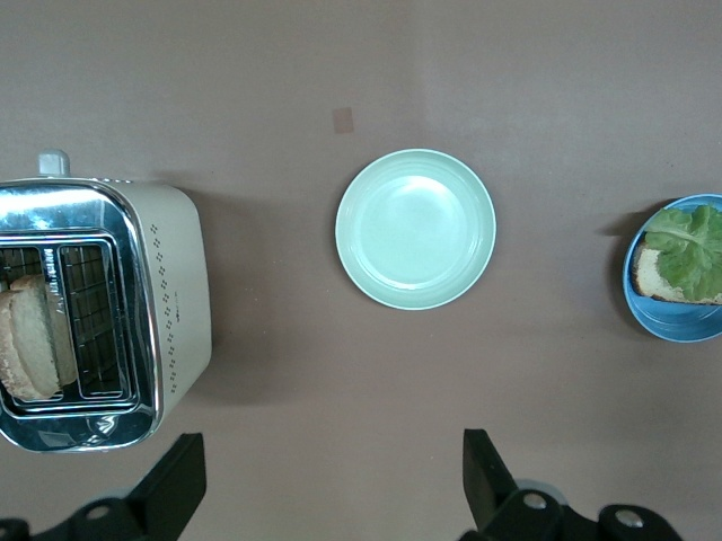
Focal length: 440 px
If this photo were flipped top to bottom, which half would the toaster appear in, right or left?
A: right B: left
B

If you push the toaster sideways from its right side, as seen from the camera, does it move away from the gripper or toward the gripper?
A: away from the gripper B: toward the gripper
A

